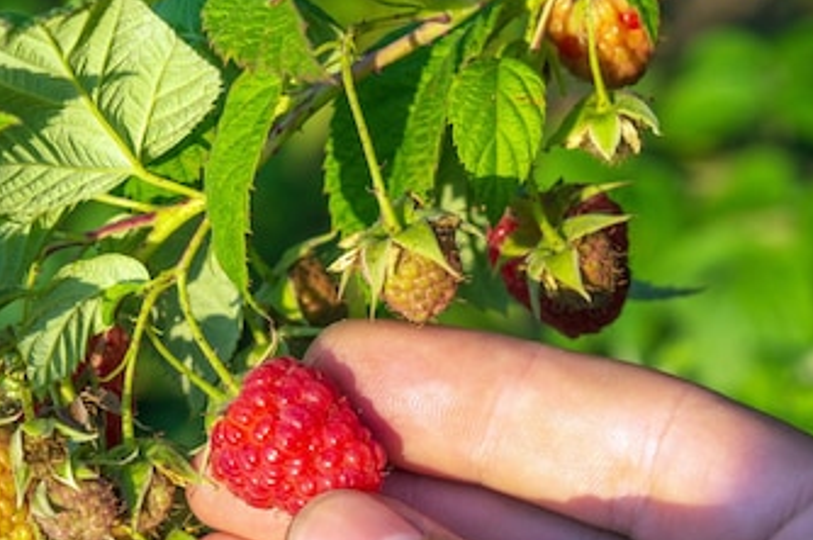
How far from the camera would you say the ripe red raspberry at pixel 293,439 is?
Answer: 347 mm
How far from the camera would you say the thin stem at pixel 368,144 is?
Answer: 322 mm
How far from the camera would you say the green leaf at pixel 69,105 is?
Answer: 337 mm
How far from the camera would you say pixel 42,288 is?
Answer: 335 mm
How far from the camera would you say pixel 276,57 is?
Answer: 316 mm
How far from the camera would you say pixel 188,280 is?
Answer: 353 mm
